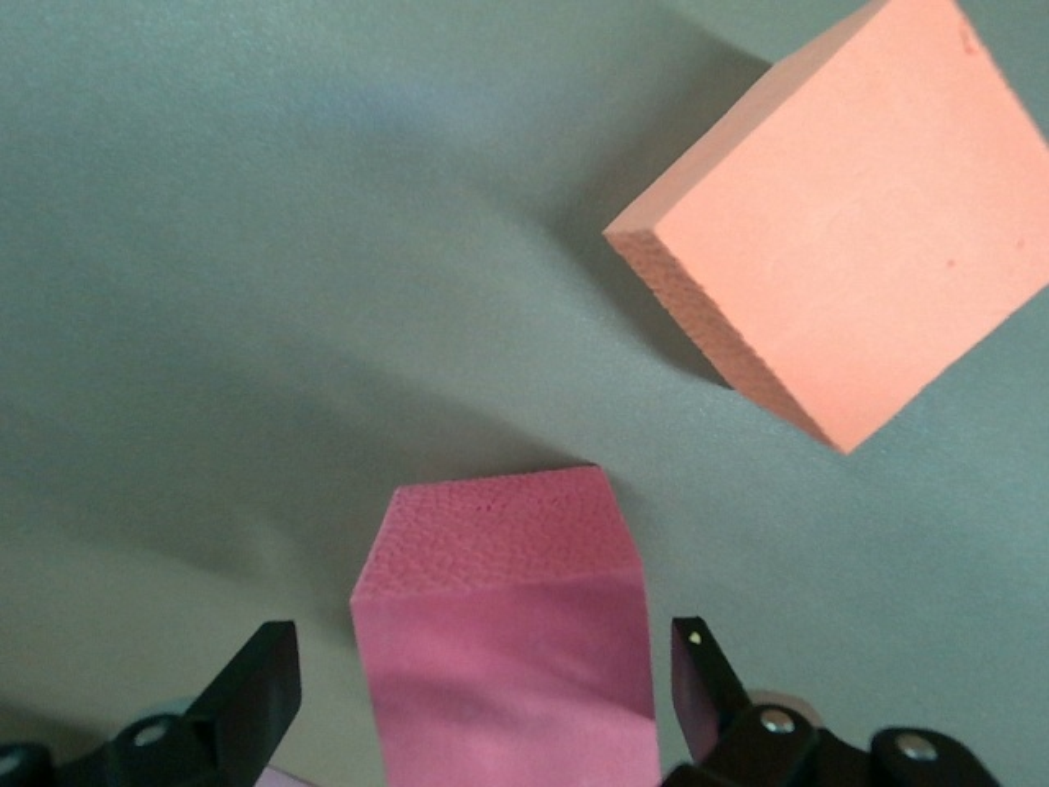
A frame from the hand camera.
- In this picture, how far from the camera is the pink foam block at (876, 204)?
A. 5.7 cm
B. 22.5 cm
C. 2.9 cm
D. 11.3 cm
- D. 11.3 cm
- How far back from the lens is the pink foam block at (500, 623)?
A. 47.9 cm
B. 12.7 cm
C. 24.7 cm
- B. 12.7 cm
